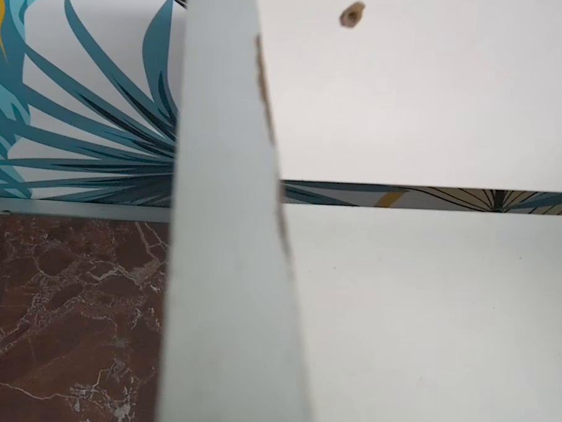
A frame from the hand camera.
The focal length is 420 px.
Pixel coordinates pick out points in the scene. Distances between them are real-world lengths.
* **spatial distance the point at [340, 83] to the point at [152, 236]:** 37.1cm.
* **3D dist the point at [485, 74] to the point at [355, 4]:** 4.7cm.
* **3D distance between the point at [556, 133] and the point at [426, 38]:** 6.2cm.
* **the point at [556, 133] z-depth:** 15.7cm.
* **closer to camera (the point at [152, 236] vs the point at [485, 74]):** The point at [485, 74].
